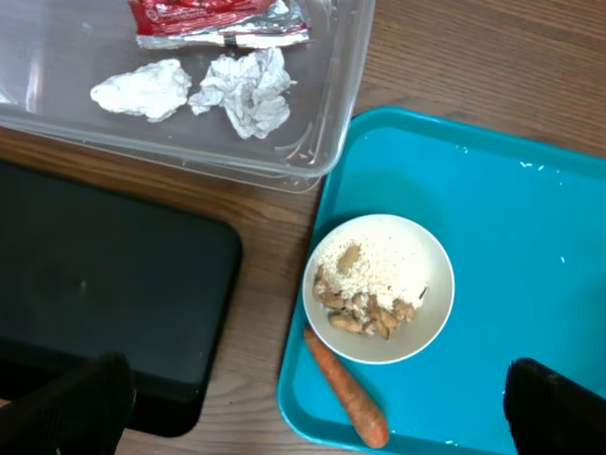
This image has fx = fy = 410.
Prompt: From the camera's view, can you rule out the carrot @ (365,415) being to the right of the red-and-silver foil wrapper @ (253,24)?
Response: no

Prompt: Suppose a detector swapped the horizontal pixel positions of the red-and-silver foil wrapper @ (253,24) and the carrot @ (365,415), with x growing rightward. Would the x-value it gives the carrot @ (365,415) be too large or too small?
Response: too small

